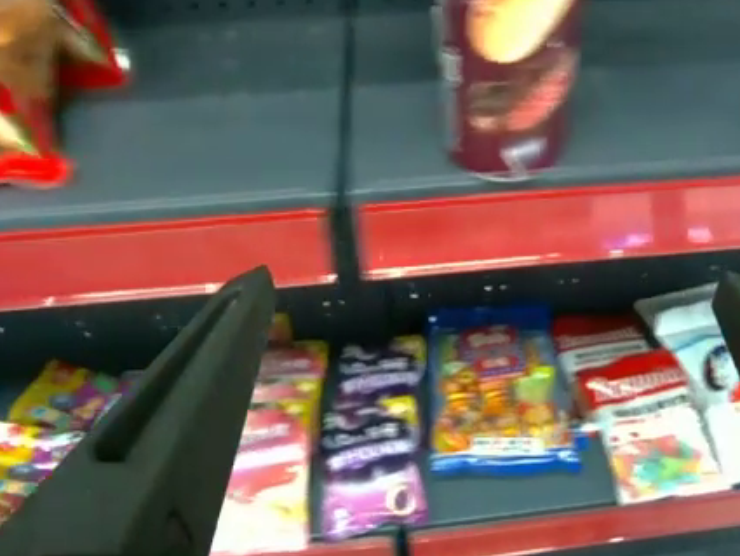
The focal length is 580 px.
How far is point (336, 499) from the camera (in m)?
0.620
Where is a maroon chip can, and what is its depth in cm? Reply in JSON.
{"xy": [509, 32], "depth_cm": 25.5}
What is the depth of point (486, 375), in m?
0.699
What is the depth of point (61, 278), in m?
0.305
